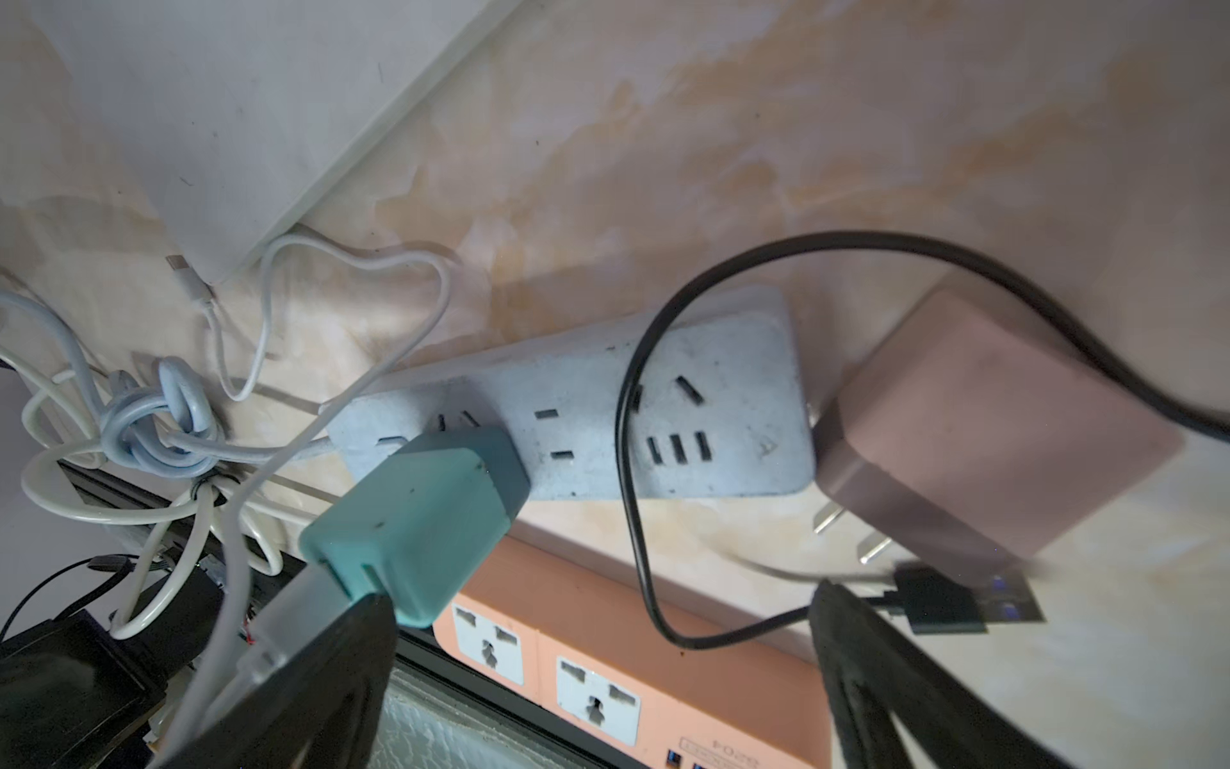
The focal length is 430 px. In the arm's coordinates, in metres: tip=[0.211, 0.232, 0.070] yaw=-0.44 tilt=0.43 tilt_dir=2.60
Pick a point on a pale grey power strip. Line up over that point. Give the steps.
Pale grey power strip: at (719, 423)
Where the gripper would land: (643, 544)
Gap right in the image ~ 0.014 m
Gap up in the image ~ 0.033 m
Image right, in the arm's axes = (cos(yaw), sin(yaw)) = (cos(-0.44), sin(-0.44)) = (0.905, -0.426)
Image up, in the arm's axes = (-sin(yaw), cos(yaw)) = (0.426, 0.905)
Move = gap right * image right + gap up * image up = 0.014 * (0.905, -0.426) + 0.033 * (0.426, 0.905) = (0.027, 0.024) m
Target = tip + move = (0.211, 0.232) + (0.027, 0.024) = (0.238, 0.256) m
Distance to move = sqrt(0.027**2 + 0.024**2) = 0.036 m
Lined up to begin with (within 0.02 m)? 0.036 >= 0.02, so no
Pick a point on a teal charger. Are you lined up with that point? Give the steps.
Teal charger: at (407, 535)
Where the gripper would land: (643, 544)
Gap right in the image ~ -0.047 m
Gap up in the image ~ 0.012 m
Image right, in the arm's axes = (cos(yaw), sin(yaw)) = (cos(-0.44), sin(-0.44)) = (0.905, -0.426)
Image up, in the arm's axes = (-sin(yaw), cos(yaw)) = (0.426, 0.905)
Move = gap right * image right + gap up * image up = -0.047 * (0.905, -0.426) + 0.012 * (0.426, 0.905) = (-0.037, 0.031) m
Target = tip + move = (0.211, 0.232) + (-0.037, 0.031) = (0.174, 0.263) m
Distance to move = sqrt((-0.037)**2 + 0.031**2) = 0.048 m
Lined up (within 0.02 m)? 0.048 >= 0.02, so no
